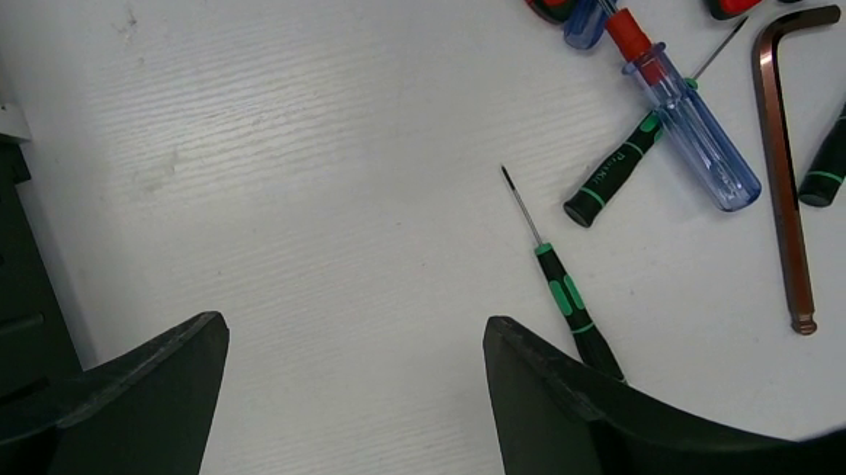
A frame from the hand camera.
If this image were projected onto a thin translucent screen, which side of the brown L-shaped hex key at [769, 99] would the black-and-green screwdriver at [595, 353] seem to be on, left or right, to someone standing beside the projector?

left

Is the x-value of the brown L-shaped hex key at [769, 99] larger than that of the black-and-green screwdriver at [595, 353] in the image?

yes

